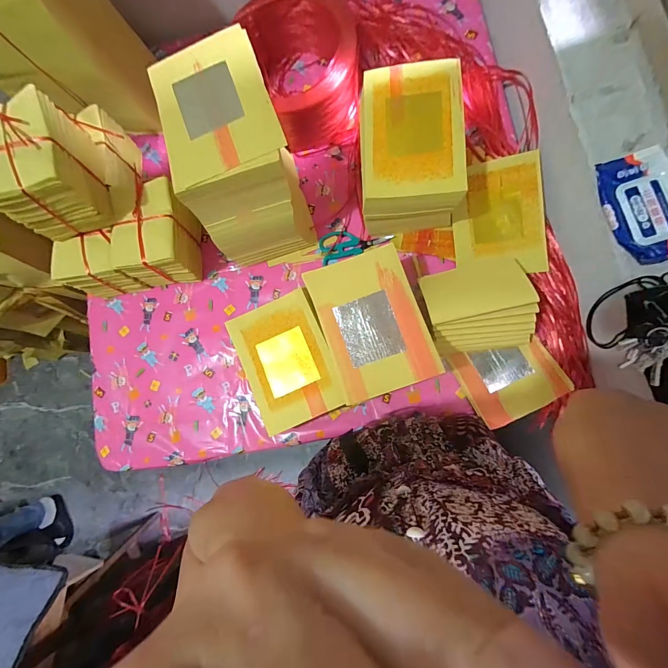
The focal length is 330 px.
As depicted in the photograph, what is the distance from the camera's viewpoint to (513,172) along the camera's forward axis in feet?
2.038

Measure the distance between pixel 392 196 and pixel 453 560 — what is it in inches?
19.56

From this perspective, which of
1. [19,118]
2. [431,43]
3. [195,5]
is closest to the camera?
[19,118]

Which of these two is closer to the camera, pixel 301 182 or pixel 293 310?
pixel 293 310

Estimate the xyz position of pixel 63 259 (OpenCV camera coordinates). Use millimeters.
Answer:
(-498, -137, 598)

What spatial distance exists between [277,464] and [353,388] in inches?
41.04

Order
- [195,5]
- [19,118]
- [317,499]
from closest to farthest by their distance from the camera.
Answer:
[317,499]
[19,118]
[195,5]

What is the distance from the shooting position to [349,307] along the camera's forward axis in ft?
1.777

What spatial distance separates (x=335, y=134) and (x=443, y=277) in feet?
1.350

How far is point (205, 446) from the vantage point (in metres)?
0.663

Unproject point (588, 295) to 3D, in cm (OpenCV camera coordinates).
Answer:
(44.2, -6.7, 56.4)

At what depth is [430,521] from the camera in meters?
0.247

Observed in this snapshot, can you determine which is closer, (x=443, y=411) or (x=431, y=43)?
(x=443, y=411)

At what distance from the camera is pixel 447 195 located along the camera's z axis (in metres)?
0.524

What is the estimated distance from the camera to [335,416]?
0.643m

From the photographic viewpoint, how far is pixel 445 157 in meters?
0.511

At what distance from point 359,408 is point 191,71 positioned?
0.622 metres

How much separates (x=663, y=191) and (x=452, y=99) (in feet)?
1.108

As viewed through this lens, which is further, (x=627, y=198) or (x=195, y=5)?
(x=195, y=5)

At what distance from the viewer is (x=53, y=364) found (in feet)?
4.743

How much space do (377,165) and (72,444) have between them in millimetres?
1732

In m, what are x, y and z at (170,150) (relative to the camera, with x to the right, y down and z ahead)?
(-0.240, -0.270, 0.477)

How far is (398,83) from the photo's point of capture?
53.6 cm
